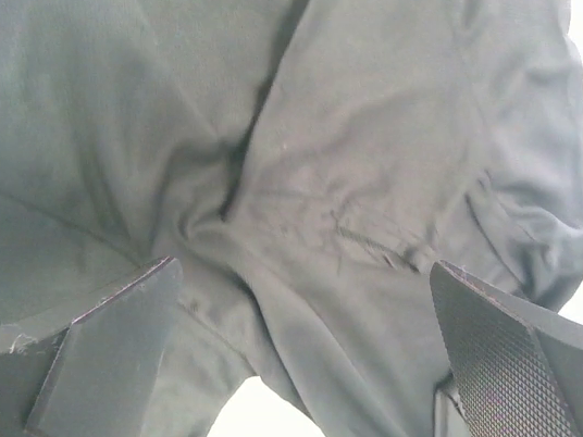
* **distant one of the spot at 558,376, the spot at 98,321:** the spot at 98,321
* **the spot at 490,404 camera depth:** 0.099 metres
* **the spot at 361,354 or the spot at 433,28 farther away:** the spot at 361,354
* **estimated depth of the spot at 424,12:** 0.207 metres
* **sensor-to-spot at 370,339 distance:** 0.284 metres
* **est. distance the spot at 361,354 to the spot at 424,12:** 0.210 metres
